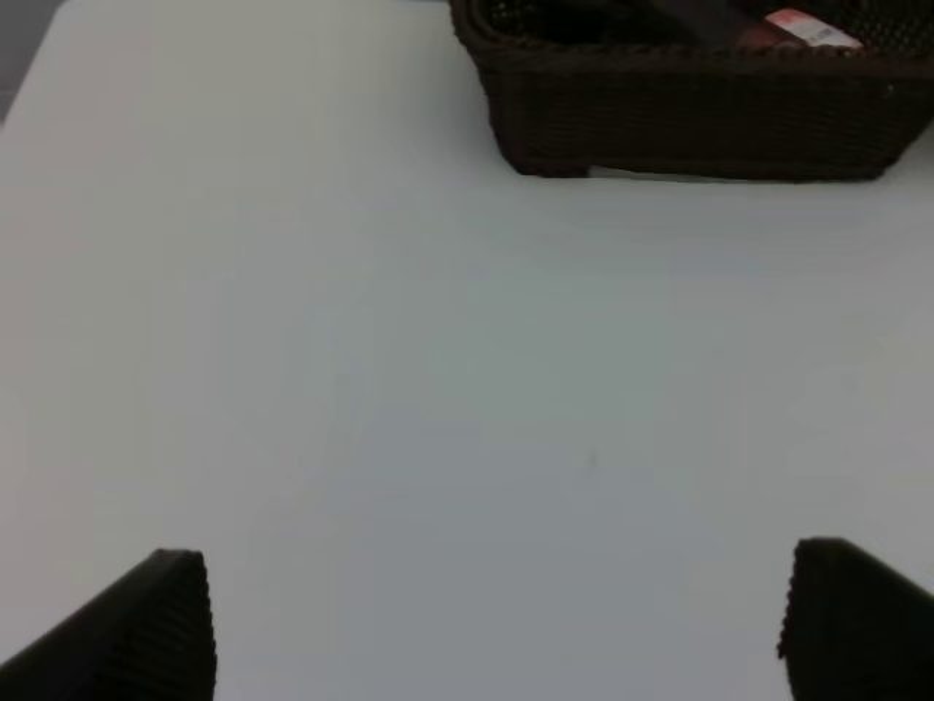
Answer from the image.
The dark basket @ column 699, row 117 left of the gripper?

No

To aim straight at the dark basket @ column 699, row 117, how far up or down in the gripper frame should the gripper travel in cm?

Up by 0.5 centimetres

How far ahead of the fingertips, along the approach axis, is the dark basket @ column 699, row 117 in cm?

About 38.6 centimetres

